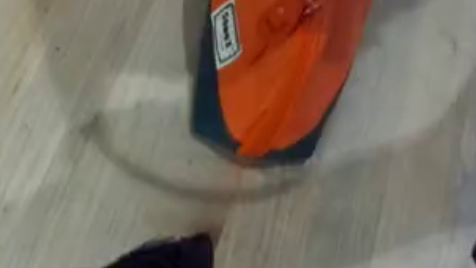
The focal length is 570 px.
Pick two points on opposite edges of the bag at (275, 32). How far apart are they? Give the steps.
Real span ~ 9.1 cm
Opposite edges: (208, 22), (359, 45)
Span in the image = sqrt((359 - 208)**2 + (45 - 22)**2) = 153 px
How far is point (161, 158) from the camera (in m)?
0.341
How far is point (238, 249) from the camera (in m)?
0.330
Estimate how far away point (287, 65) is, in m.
0.291
